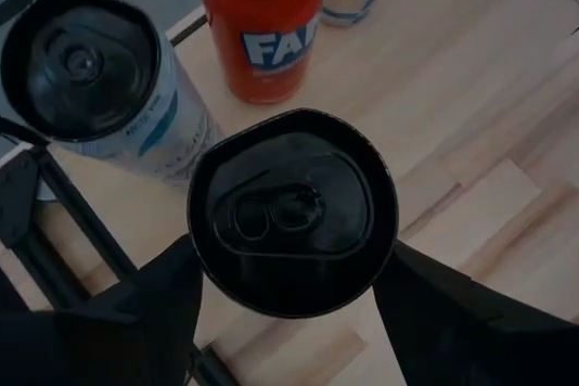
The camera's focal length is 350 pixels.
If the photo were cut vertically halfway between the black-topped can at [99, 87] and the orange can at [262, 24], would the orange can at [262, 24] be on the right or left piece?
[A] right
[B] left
[A] right
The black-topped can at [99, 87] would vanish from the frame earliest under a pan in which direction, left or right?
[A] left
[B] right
[B] right
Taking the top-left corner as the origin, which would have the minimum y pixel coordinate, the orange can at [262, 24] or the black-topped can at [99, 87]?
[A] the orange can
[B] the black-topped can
[A] the orange can
